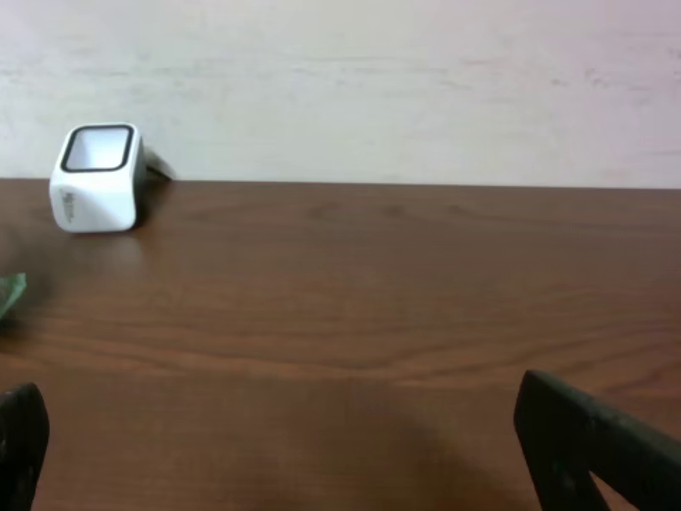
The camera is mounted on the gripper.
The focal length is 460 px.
> Which of the gripper's sides, left or right, faces away from the white barcode scanner from the wrist camera's view?
Right.
> If the white barcode scanner switched sides relative to the gripper, would it end up on the camera's right?
Yes.
